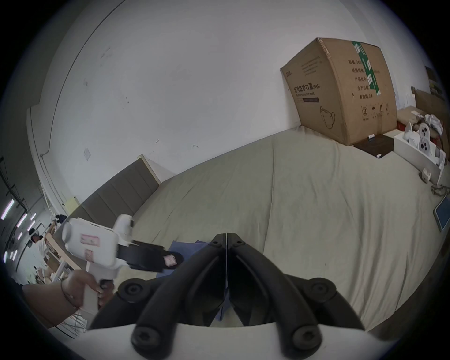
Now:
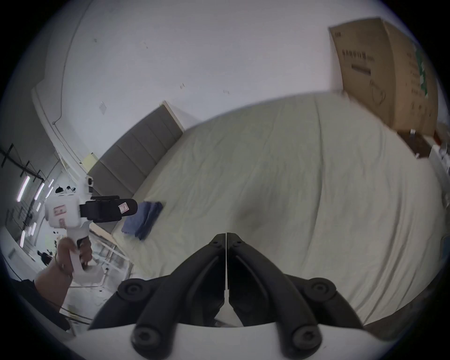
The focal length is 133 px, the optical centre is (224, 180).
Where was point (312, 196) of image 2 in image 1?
[260, 230]
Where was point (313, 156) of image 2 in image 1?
[263, 193]
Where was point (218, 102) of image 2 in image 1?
[189, 155]
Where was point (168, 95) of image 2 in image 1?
[145, 148]
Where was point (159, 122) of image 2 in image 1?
[137, 175]
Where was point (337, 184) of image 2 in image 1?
[286, 214]
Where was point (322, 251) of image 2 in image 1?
hidden
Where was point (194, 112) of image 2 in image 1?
[169, 166]
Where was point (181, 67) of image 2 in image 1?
[155, 123]
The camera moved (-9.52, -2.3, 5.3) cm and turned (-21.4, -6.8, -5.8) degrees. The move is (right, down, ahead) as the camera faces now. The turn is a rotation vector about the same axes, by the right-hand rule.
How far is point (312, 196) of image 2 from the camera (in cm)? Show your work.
Match in image 1: (260, 230)
Lens distortion: too large to triangulate
Depth by eye ≈ 29.0 cm
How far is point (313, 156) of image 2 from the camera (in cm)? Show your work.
Match in image 1: (263, 193)
Lens distortion: too large to triangulate
Depth by eye ≈ 36.5 cm
